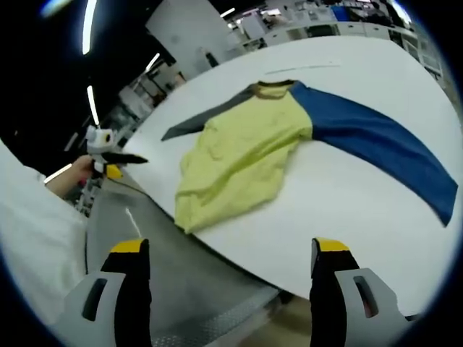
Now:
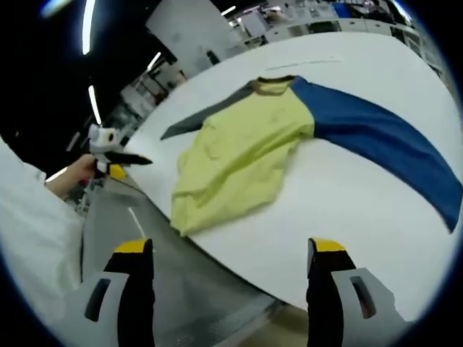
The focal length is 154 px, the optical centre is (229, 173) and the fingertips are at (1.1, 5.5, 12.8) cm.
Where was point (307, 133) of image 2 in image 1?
[306, 135]
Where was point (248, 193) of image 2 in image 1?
[251, 191]
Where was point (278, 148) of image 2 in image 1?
[278, 149]
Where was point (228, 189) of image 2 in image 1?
[232, 188]
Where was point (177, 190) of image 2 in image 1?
[181, 189]
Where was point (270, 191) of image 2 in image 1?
[271, 190]
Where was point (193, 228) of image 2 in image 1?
[197, 226]
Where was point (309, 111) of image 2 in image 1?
[307, 115]
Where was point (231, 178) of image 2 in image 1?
[234, 178]
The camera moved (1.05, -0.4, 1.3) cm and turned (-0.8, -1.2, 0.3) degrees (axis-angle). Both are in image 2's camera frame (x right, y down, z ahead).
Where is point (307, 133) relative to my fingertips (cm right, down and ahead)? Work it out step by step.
Match in image 1: (306, 135)
Lens distortion: too large to triangulate
Estimated depth ≈ 20.5 cm
Right of the camera ≈ 11.8 cm
Down from the camera ≈ -6.0 cm
Offset = (right, down, depth) - fingertips = (11.8, -6.0, 20.5) - (1.1, 5.5, 12.8) = (10.7, -11.5, 7.7) cm
Would the fingertips close on that exact spot? no
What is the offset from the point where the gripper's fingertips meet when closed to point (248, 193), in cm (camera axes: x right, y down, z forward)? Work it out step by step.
Match in image 1: (251, 191)
Lens distortion: small
With the camera's turn undone = (251, 191) rotated by (0.8, 1.2, -0.3) degrees = (254, 189)
Parallax in x = 254 - 248 = 6 px, too small to triangulate
Estimated depth ≈ 21.0 cm
Right of the camera = (x - centre x) × depth / focal length = (248 - 229) × 21.0 / 154 = 2.6 cm
Down from the camera = (y - centre y) × depth / focal length = (193 - 173) × 21.0 / 154 = 2.7 cm
Offset = (right, down, depth) - fingertips = (2.6, 2.7, 21.0) - (1.1, 5.5, 12.8) = (1.5, -2.8, 8.2) cm
Would the fingertips close on that exact spot? no
